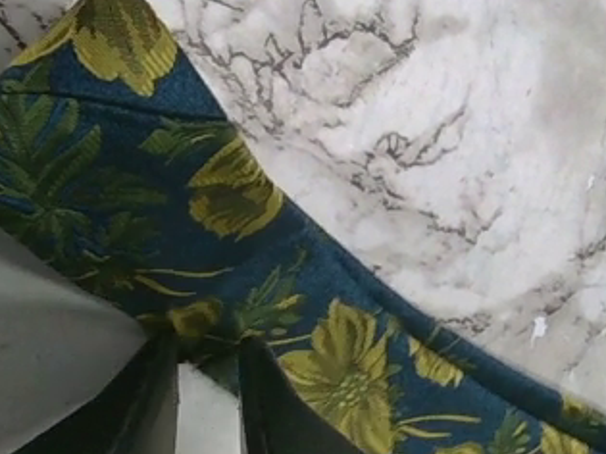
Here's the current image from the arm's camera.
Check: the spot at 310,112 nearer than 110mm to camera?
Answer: nope
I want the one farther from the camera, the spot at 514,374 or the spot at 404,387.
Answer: the spot at 514,374
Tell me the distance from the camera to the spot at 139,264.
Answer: 132mm
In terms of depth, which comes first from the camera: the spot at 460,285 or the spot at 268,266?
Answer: the spot at 268,266
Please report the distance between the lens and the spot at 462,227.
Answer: 193mm
